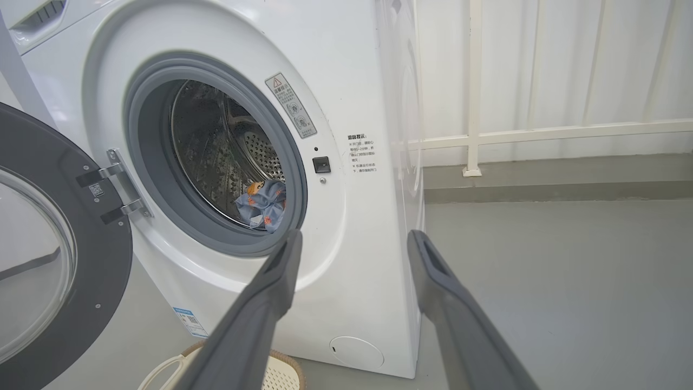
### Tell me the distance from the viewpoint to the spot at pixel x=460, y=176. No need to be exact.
It's roughly 103 cm from the lens.

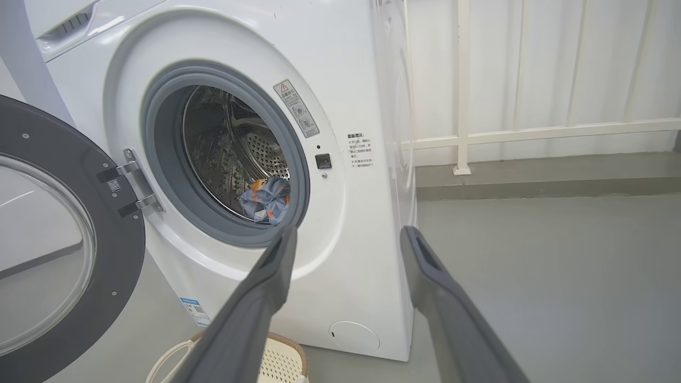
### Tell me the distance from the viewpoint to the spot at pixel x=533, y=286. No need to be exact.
It's roughly 61 cm from the lens.

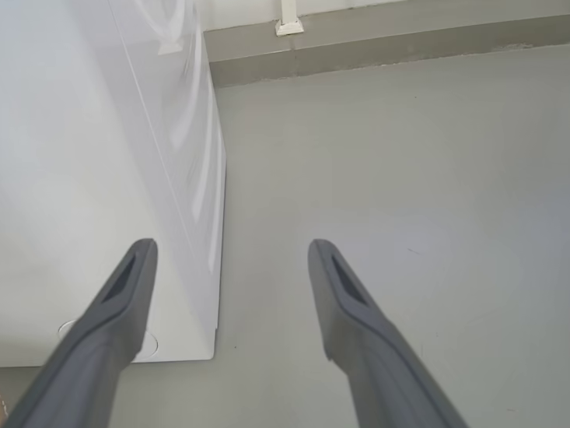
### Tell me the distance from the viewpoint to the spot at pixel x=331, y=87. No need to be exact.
It's roughly 84 cm from the lens.

